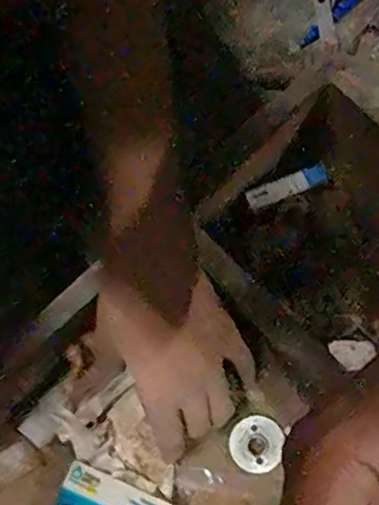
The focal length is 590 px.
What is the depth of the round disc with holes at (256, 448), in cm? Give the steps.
Endpoints: (256, 414), (256, 475)
Real size ≈ 4.8 cm
Apparent size = 475 - 414 = 61 px
Distance from the camera = focal length × real size / apparent size = 590 × 4.8 / 61 = 46.4 cm
